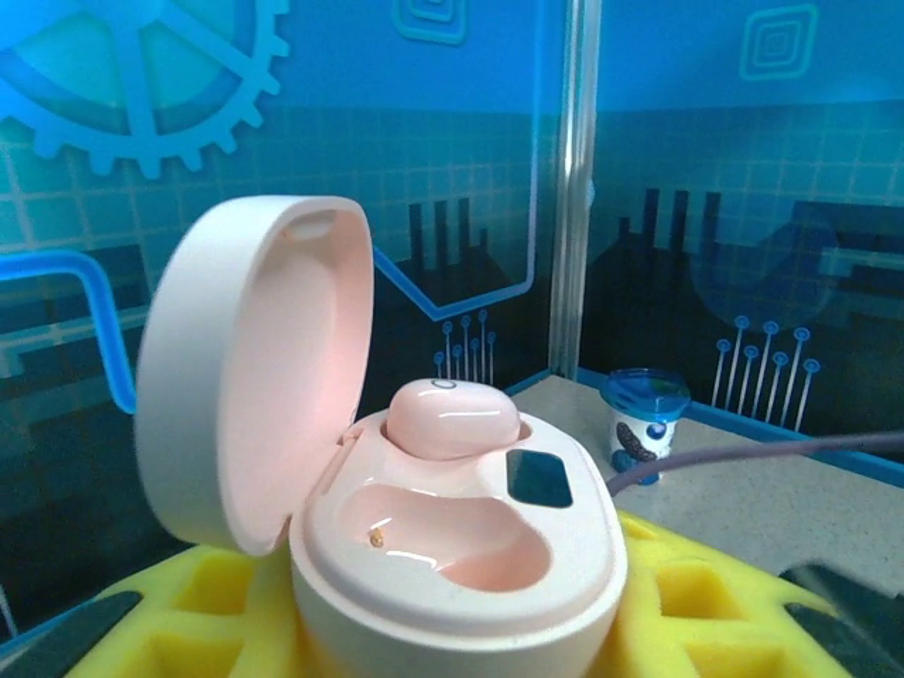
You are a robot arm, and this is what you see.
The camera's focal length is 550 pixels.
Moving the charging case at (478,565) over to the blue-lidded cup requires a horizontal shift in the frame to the right.
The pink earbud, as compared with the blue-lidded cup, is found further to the left in the image.
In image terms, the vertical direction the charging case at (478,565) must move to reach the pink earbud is up.
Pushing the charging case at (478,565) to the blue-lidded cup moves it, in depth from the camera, farther
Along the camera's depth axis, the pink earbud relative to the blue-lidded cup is closer.
